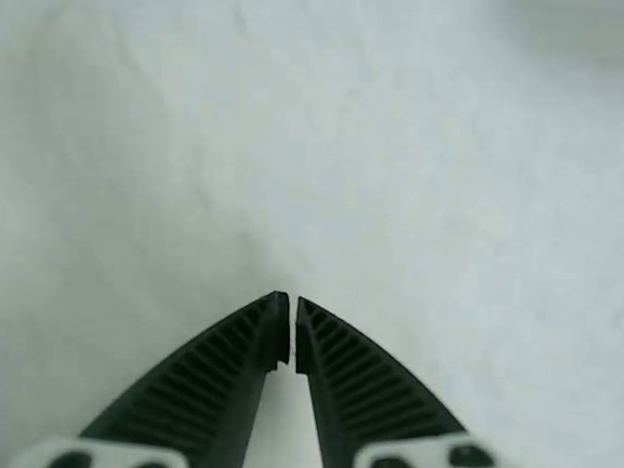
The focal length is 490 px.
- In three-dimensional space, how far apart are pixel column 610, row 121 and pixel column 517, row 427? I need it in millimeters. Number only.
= 91
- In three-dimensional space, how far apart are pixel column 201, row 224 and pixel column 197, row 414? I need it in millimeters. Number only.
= 63
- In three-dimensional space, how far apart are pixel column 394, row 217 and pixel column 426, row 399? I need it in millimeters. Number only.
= 60
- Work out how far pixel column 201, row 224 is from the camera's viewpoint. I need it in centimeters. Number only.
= 14.0
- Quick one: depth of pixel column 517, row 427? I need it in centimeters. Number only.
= 13.1
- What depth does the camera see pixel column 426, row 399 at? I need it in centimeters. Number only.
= 9.1
